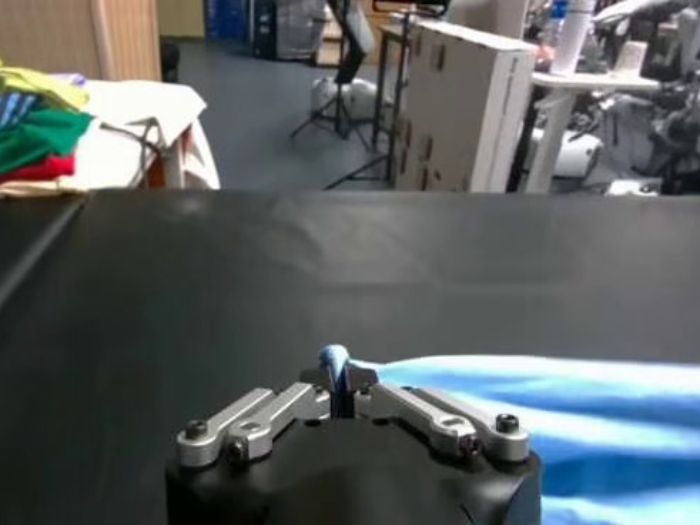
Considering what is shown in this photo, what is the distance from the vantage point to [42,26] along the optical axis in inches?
66.05

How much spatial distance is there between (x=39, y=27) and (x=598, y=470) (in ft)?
7.142

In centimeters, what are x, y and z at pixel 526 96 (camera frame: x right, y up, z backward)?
(46.7, 44.0, -127.2)

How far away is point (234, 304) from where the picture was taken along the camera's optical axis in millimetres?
378

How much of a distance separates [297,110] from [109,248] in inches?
147.52

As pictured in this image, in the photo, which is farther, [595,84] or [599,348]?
[595,84]

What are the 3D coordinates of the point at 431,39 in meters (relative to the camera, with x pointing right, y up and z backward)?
(0.272, 0.753, -1.600)

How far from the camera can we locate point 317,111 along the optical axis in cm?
359.2

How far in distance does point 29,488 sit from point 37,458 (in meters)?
0.018

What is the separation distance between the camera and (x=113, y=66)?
1.807 metres

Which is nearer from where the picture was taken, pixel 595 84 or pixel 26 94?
pixel 26 94

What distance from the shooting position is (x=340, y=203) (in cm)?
54.7

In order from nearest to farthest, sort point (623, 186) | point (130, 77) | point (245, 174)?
1. point (130, 77)
2. point (623, 186)
3. point (245, 174)

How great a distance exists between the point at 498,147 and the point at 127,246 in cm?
113.2

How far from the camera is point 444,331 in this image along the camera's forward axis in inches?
14.69

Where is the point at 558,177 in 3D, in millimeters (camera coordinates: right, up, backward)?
(1248, 510, -2901)

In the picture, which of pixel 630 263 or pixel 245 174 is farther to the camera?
pixel 245 174

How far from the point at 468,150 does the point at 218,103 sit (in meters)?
3.145

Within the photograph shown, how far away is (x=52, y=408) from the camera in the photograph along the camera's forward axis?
0.906 ft

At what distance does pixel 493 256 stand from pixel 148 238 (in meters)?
0.343

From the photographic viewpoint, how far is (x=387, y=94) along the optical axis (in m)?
3.433

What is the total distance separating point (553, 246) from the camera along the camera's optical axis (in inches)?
19.91

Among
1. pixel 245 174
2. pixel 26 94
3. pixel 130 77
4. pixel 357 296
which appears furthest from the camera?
pixel 245 174
